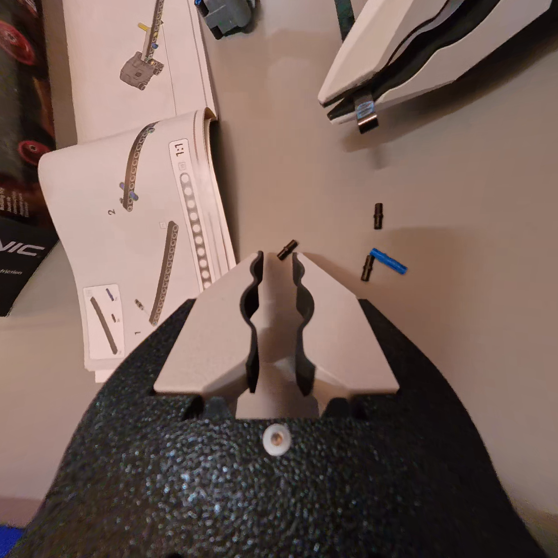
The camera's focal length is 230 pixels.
Query: How far does the camera sit from the spot at pixel (x=437, y=338)?
Result: roughly 13.9 centimetres
Query: The spot at pixel (x=494, y=1) and the spot at pixel (x=0, y=498): which is further from the camera?
Result: the spot at pixel (x=0, y=498)
Query: Which is at a greater distance from the camera, the spot at pixel (x=264, y=221) or the spot at pixel (x=49, y=144)?
Result: the spot at pixel (x=49, y=144)
Query: Answer this for the image: the spot at pixel (x=209, y=306) closer to the camera than the spot at pixel (x=540, y=522)? Return a boolean.
Result: true
Query: Could you tell me how far apart the spot at pixel (x=0, y=498) and the spot at pixel (x=49, y=144) really are?
Result: roughly 29.4 centimetres
